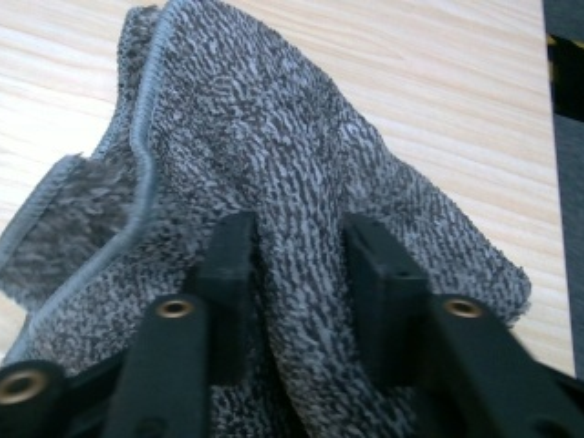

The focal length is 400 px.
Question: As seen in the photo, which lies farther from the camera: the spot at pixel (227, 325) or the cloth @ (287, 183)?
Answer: The cloth @ (287, 183), I'd say.

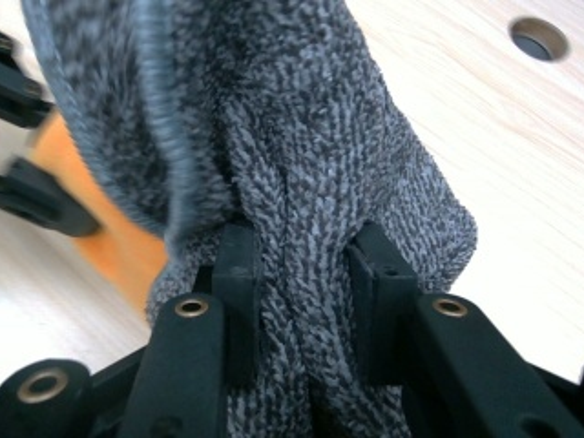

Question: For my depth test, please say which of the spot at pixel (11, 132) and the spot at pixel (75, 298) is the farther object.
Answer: That's the spot at pixel (11, 132).

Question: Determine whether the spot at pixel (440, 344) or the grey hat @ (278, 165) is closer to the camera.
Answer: The spot at pixel (440, 344) sits closer.

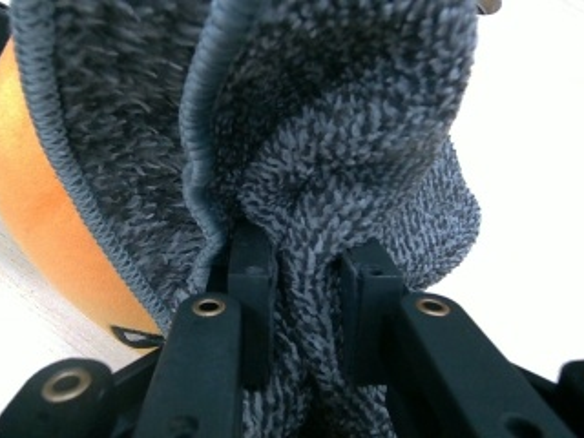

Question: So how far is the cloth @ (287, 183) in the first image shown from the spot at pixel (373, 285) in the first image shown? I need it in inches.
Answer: Around 1.5 inches.

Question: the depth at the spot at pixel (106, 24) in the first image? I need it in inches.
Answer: Somewhere near 8.1 inches.

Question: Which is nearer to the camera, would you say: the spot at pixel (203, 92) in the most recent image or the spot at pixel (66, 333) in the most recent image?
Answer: The spot at pixel (203, 92) in the most recent image is nearer the lens.

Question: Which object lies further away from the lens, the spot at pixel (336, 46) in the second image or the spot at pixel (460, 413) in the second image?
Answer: The spot at pixel (336, 46) in the second image, I'd say.

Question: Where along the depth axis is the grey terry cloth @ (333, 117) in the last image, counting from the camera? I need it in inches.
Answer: Its depth is about 3.1 inches.

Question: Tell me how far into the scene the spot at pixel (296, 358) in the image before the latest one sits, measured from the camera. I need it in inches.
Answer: The depth is 3.1 inches.

